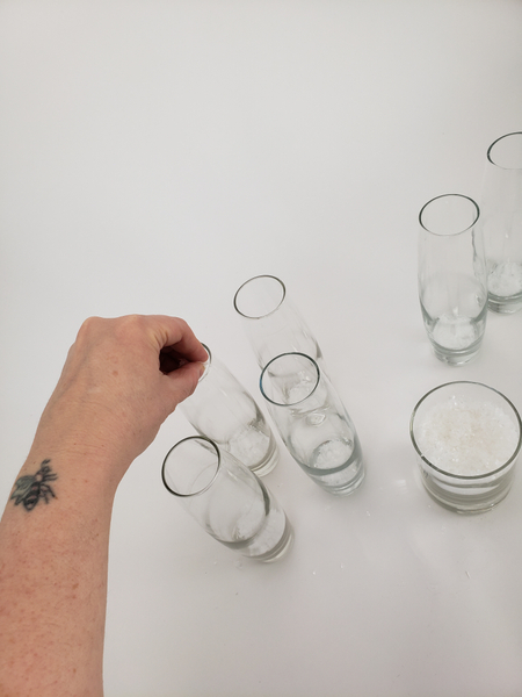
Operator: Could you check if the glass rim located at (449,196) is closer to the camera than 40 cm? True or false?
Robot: false
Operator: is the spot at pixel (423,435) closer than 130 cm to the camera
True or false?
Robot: true
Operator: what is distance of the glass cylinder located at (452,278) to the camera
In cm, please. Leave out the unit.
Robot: 64.8
